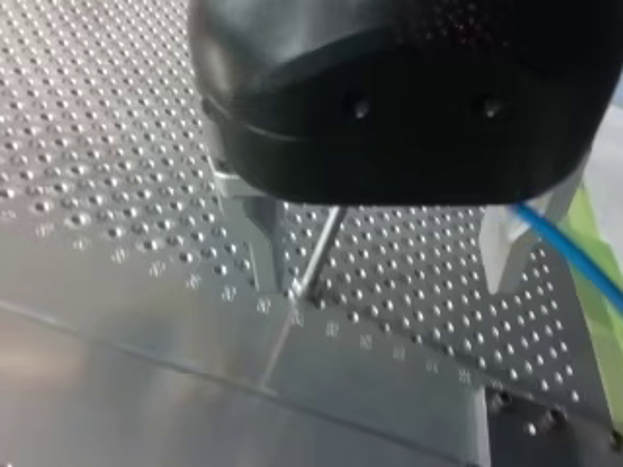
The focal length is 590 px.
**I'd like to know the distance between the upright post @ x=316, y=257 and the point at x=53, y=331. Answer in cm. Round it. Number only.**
13

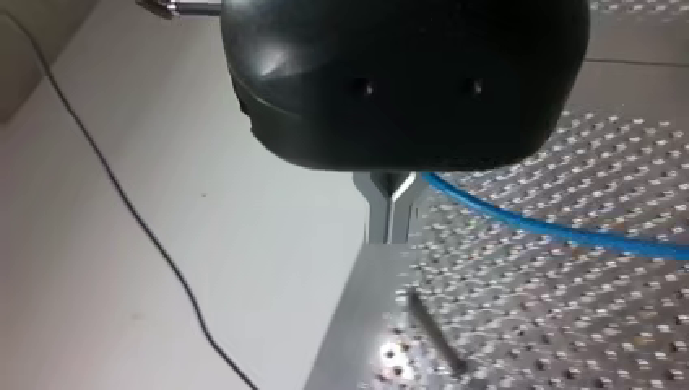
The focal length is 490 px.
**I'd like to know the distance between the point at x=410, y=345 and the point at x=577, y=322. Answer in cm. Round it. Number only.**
13

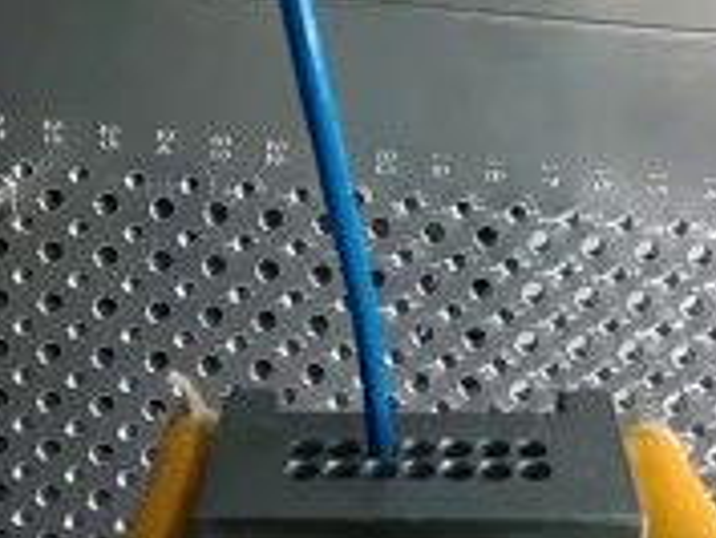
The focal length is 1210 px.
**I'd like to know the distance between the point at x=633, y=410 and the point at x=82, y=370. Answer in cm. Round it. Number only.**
21

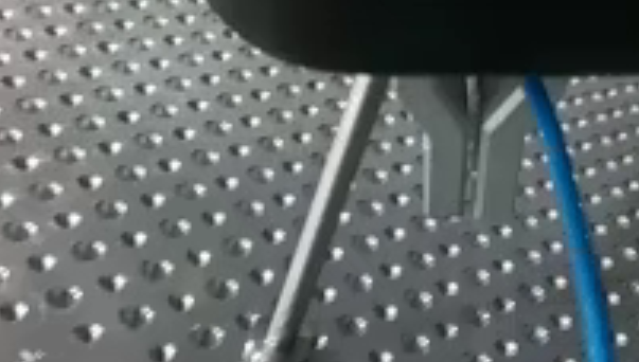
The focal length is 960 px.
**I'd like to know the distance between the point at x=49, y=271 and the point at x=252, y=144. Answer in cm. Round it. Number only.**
10

